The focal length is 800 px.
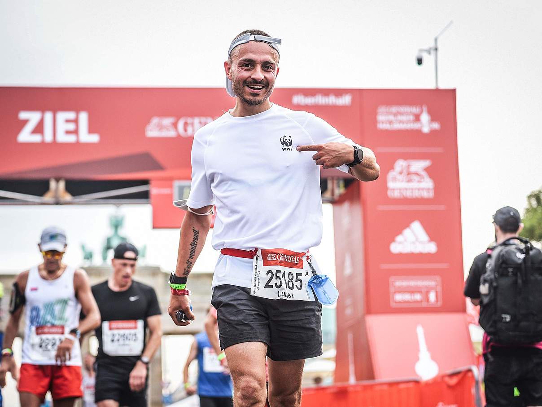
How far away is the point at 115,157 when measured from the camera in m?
13.8

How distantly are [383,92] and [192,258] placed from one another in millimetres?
10753

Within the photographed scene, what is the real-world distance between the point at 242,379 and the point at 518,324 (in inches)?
113

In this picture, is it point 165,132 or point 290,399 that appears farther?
point 165,132

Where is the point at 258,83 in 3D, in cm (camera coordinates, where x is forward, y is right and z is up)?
(379, -6, 57)

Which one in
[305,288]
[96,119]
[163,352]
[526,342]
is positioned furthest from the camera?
[163,352]

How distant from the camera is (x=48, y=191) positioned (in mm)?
15305

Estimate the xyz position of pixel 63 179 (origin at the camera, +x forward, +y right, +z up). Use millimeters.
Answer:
(13773, -3549, 411)

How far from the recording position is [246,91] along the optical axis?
3797 mm

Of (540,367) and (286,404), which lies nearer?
(286,404)

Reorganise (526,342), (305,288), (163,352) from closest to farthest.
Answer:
1. (305,288)
2. (526,342)
3. (163,352)

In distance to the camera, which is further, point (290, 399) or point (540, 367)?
point (540, 367)

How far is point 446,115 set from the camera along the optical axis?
570 inches

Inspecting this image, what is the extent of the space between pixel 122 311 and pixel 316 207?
435 centimetres

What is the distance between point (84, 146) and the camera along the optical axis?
542 inches

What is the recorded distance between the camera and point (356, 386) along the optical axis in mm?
9547

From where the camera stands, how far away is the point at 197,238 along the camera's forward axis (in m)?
4.10

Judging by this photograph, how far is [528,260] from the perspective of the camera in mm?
5707

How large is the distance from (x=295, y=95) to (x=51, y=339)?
823 cm

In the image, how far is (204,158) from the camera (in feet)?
12.8

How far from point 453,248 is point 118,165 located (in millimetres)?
6076

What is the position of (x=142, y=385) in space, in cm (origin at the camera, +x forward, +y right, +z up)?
(749, -120, -170)

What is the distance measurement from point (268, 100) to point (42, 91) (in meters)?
10.7
